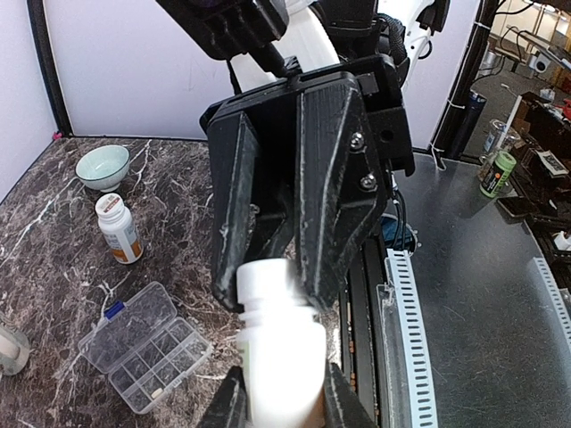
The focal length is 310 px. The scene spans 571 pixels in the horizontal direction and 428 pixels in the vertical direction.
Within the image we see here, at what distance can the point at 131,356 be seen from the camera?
331 mm

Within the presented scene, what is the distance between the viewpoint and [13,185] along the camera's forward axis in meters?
0.538

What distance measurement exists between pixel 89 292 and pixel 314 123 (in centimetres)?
43.1

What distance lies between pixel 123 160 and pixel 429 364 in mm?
616

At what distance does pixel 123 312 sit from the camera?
0.305 meters

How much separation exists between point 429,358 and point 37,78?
1.010 metres

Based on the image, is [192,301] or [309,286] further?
[192,301]

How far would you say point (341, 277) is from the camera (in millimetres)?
99

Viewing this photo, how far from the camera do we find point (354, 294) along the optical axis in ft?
1.396

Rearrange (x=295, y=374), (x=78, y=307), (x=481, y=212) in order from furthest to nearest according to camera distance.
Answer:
1. (x=481, y=212)
2. (x=78, y=307)
3. (x=295, y=374)

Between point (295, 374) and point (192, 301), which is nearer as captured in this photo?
point (295, 374)

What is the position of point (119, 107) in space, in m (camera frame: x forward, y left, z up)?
(0.694, 0.413, 0.281)

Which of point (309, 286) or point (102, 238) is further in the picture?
point (102, 238)

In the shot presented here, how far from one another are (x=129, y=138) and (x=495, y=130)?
37.11 inches

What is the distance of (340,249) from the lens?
104 millimetres

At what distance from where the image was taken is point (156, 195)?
1.752 ft

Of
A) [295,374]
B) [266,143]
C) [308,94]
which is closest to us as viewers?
[295,374]

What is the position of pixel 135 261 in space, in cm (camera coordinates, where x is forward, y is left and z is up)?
(43.2, 21.9, -7.1)

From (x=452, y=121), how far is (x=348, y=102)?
2.280 feet

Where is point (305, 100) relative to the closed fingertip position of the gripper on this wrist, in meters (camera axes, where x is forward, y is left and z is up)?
(0.016, -0.008, 0.097)

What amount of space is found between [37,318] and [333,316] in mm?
438

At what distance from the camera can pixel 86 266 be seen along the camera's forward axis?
1.359 feet

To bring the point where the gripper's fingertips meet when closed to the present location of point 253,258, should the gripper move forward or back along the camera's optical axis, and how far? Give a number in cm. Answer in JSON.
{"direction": "forward", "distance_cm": 2.8}

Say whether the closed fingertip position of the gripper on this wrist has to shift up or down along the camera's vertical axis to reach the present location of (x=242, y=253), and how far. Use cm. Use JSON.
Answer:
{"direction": "up", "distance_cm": 4.1}

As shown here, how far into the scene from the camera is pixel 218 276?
96 mm

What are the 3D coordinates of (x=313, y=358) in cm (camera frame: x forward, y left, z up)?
(7.9, -1.0, -4.0)

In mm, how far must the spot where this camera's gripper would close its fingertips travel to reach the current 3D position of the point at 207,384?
286
